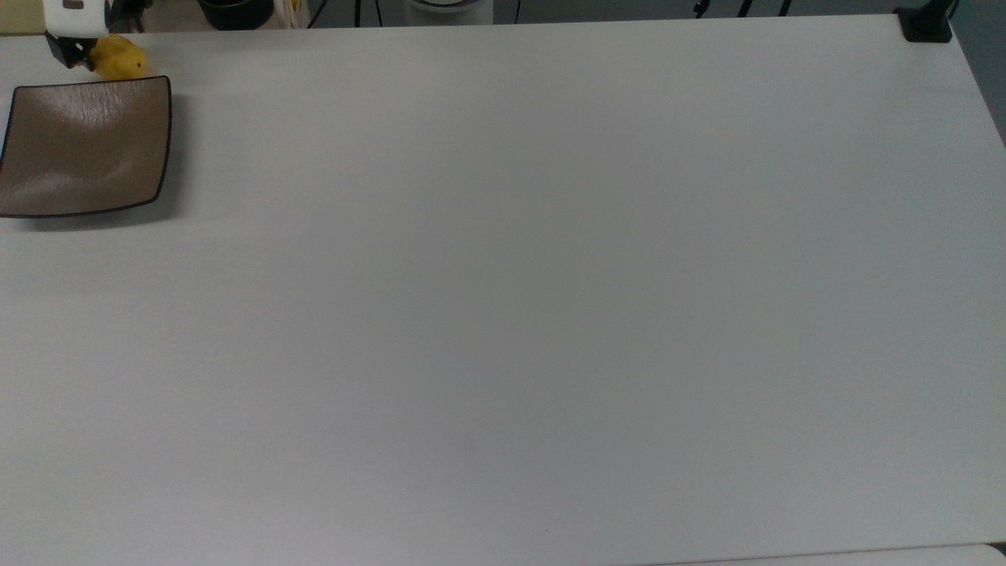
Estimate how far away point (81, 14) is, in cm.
82.6
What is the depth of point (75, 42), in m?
0.958
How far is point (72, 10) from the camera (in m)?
0.823
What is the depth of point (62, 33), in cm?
82.8
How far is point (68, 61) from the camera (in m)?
0.945
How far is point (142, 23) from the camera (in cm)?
102.9
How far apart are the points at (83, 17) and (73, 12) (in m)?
0.011
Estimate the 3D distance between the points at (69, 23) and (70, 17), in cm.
0.7
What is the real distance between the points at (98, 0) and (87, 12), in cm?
1.9
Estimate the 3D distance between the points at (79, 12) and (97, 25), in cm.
2.1
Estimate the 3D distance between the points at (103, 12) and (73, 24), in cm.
3.6
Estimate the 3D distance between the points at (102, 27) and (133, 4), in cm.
18.6
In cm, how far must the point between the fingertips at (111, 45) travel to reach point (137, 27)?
4.4
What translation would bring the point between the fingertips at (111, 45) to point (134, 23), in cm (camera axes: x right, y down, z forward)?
3.4, -3.2, -0.1
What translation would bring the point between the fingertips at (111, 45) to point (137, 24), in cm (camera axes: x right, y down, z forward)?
3.9, -3.0, -0.4
